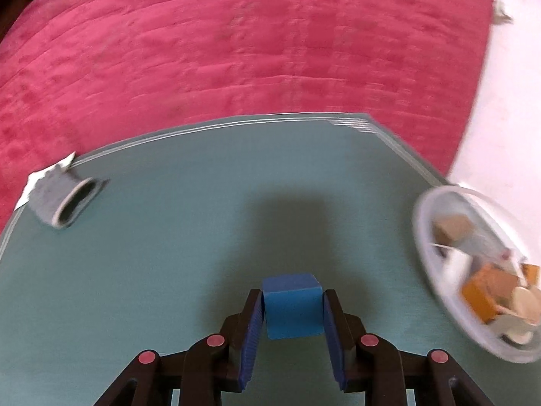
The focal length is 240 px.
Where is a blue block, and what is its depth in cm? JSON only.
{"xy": [292, 297], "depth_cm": 11.0}
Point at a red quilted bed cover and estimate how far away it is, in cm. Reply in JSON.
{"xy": [379, 57], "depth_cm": 40.1}
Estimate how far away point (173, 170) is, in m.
0.265
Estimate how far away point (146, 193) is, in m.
0.232
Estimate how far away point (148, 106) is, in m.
0.323
